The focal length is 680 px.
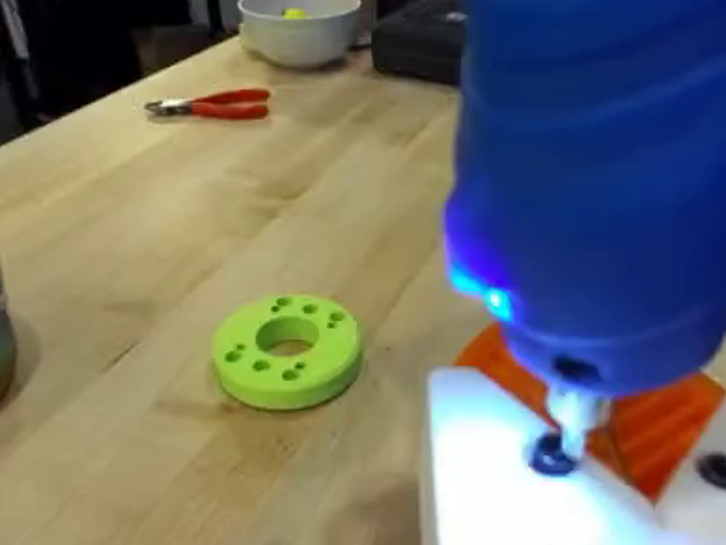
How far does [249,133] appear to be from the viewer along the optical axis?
0.710 metres

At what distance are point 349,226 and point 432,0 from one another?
47.5 centimetres

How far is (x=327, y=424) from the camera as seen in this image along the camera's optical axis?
0.378m

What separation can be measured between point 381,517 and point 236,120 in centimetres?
51.8

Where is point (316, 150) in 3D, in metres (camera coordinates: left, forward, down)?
(0.045, 0.675, -0.120)

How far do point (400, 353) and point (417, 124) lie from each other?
367 mm

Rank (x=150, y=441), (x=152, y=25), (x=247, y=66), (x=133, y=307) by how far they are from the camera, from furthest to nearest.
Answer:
(x=152, y=25) → (x=247, y=66) → (x=133, y=307) → (x=150, y=441)

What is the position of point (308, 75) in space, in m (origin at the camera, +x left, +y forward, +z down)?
(0.066, 0.855, -0.244)

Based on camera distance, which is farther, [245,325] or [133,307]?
[133,307]

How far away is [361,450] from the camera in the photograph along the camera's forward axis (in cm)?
36.2

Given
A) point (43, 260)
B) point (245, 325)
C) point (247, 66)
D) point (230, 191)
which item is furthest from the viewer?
point (247, 66)

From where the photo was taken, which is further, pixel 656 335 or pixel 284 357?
pixel 284 357

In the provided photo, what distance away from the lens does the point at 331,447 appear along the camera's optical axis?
1.198 ft

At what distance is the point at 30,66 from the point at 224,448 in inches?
91.94

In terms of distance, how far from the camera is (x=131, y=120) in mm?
740

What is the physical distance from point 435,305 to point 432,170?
205 millimetres

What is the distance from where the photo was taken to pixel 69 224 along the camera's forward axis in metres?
0.561

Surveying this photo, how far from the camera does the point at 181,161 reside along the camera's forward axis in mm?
657

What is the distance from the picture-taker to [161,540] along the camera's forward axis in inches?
12.62

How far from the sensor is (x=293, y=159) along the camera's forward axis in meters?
0.659

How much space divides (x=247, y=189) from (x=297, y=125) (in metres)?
0.143

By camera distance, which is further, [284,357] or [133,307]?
[133,307]

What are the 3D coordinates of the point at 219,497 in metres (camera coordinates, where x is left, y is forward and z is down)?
(0.071, 0.340, 0.112)
